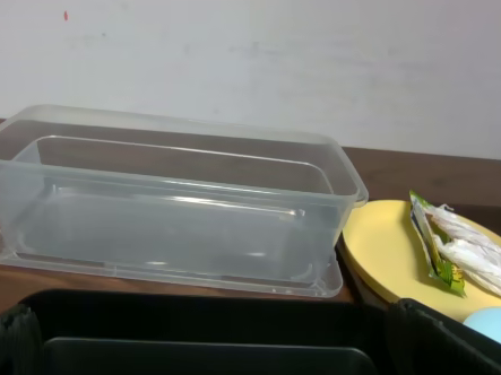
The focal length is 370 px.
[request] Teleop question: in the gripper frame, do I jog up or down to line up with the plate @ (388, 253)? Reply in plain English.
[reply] It's down.
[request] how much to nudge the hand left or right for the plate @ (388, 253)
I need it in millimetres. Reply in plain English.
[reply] 188 mm right, roughly.
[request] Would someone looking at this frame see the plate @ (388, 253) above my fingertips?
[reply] Yes.
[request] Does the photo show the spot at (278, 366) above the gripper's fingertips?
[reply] No.
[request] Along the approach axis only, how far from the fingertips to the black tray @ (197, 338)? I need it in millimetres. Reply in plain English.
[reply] Looks like 126 mm.
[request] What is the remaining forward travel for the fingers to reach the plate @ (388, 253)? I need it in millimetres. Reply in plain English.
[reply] Approximately 246 mm.
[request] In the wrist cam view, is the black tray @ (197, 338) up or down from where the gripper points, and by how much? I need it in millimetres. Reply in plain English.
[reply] About 146 mm down.
